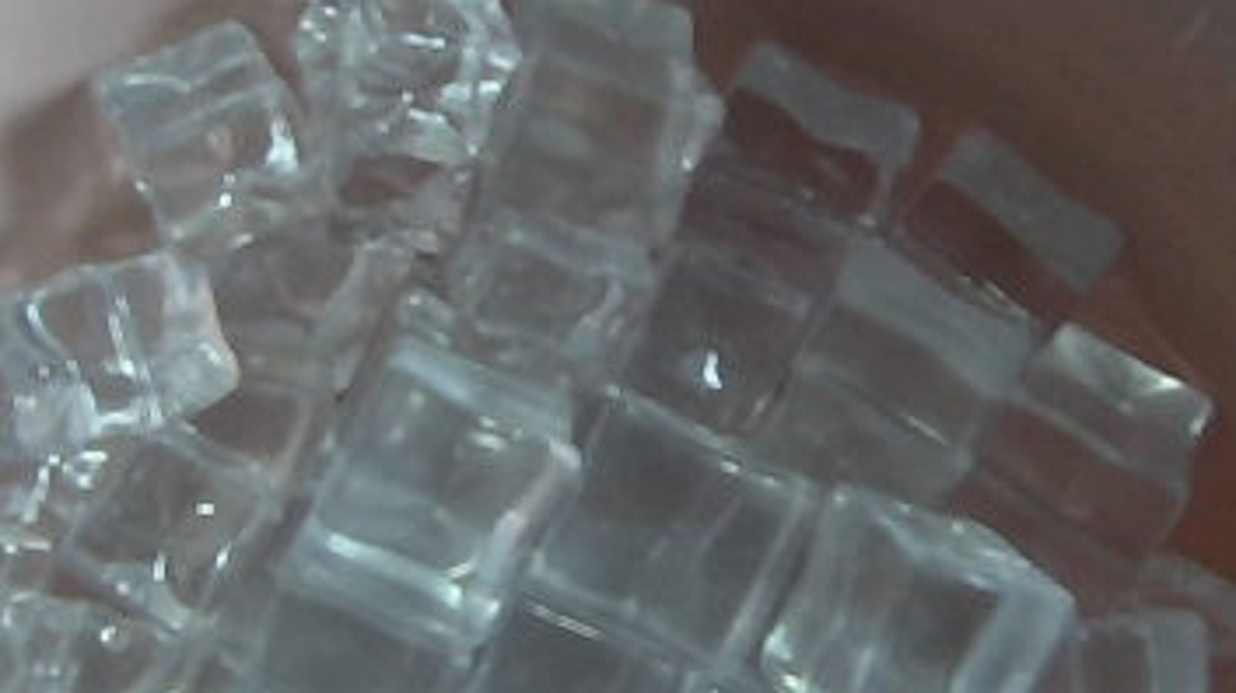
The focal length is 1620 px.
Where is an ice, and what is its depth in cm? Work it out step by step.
Pixel: (915, 635)
Endpoints: (796, 584), (1028, 690)
Span in the image = √((1028 - 796)² + (690 - 584)²) = 255 px
Actual span ≈ 2.8 cm
Depth = focal length × actual span / span in the image = 1620 × 2.8 / 255 = 17.8 cm
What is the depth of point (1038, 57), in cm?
17.0
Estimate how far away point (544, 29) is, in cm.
18.2
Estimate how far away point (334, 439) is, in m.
0.18
